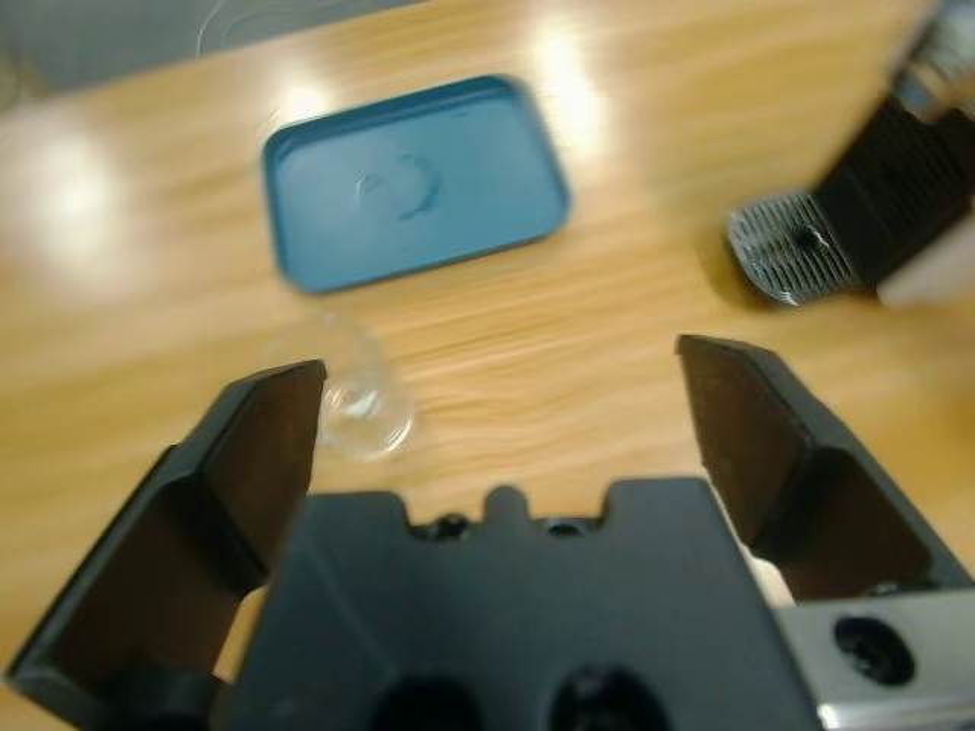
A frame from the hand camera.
Operator: What's your best estimate of how long the dark blue tray is (inches)?
Robot: 9.4
Operator: i need the depth for the dark blue tray
Measure in inches.
Robot: 14.9
